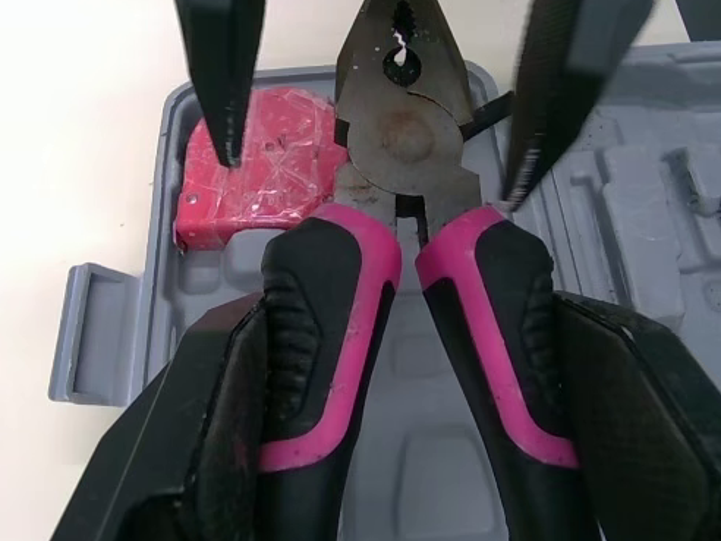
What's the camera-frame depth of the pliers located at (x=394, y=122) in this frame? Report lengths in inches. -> 4.5
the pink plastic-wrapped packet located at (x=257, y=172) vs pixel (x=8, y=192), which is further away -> pixel (x=8, y=192)
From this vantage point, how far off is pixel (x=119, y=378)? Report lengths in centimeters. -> 16.3
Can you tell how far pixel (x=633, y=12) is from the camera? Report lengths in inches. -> 3.4
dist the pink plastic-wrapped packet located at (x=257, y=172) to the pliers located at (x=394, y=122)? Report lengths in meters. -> 0.088
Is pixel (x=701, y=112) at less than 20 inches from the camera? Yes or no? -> Yes
